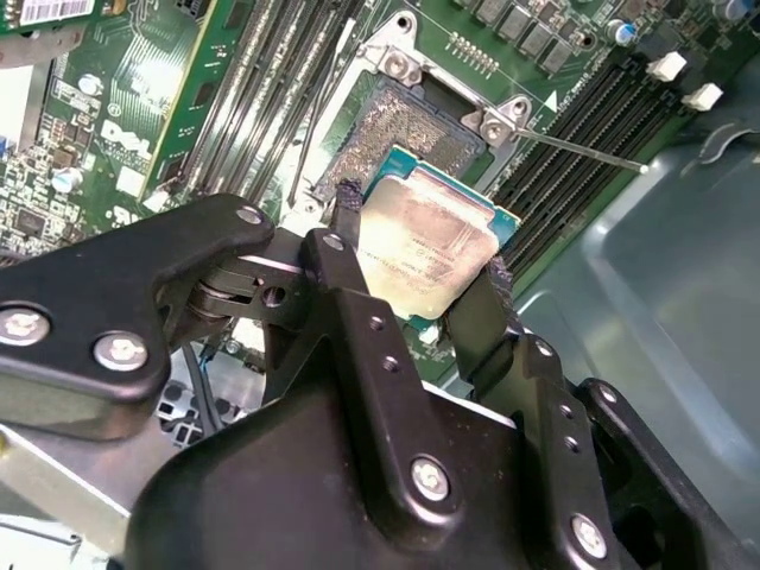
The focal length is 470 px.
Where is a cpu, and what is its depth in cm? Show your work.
Pixel: (428, 244)
Opposite edges: (358, 204), (475, 277)
Span in pixels = √((475 − 358)² + (277 − 204)²) = 138 px
Real span ≈ 4.3 cm
Depth = focal length × real span / span in pixels = 470 × 4.3 / 138 = 14.6 cm
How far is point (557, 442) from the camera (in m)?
0.083
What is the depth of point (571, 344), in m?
0.198
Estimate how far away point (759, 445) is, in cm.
12.2
